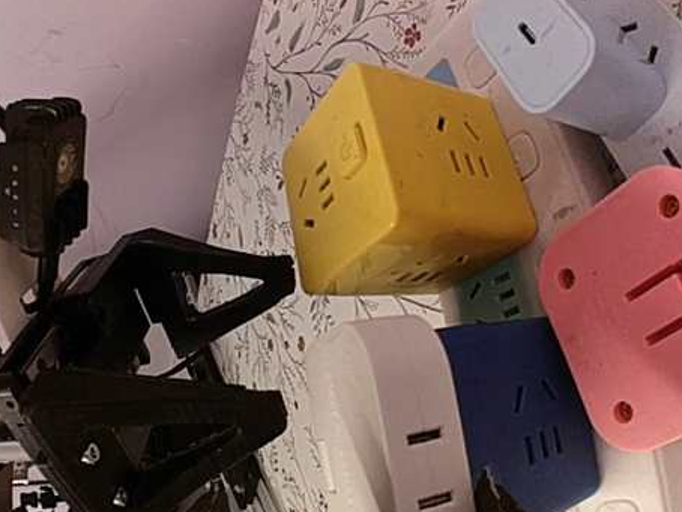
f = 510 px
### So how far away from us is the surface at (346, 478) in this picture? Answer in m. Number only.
0.108

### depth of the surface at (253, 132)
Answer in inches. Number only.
18.4

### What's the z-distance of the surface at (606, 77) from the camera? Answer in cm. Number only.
10.5

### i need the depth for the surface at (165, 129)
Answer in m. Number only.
0.560

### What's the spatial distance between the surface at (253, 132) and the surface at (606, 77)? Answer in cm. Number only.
39.6

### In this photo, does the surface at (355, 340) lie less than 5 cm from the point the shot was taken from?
No

